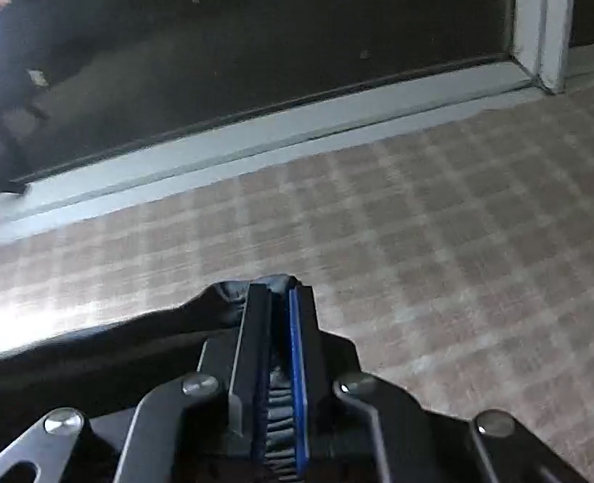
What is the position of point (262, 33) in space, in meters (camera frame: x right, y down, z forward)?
(-0.034, -0.207, 0.412)

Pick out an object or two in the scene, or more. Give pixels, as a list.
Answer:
- gathered elastic waistband (279, 412)

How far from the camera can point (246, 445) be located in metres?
0.069

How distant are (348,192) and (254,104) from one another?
0.561ft

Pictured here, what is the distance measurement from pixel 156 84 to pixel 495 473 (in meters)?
0.454

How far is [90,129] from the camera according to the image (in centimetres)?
44.2

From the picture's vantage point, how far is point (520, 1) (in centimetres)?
42.4

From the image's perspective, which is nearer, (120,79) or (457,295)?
(457,295)

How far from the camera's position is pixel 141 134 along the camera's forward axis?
0.462 m

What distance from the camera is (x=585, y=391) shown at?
224mm

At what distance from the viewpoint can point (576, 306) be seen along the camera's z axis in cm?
26.1

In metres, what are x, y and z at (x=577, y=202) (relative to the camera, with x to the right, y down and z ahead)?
(0.232, -0.024, 0.316)

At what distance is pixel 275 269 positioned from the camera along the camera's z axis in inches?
12.90

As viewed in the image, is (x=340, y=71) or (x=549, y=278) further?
(x=340, y=71)

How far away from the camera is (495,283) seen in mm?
288

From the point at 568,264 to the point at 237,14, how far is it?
1.207 ft

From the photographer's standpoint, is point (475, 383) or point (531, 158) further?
point (531, 158)

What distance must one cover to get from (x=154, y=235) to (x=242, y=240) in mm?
80
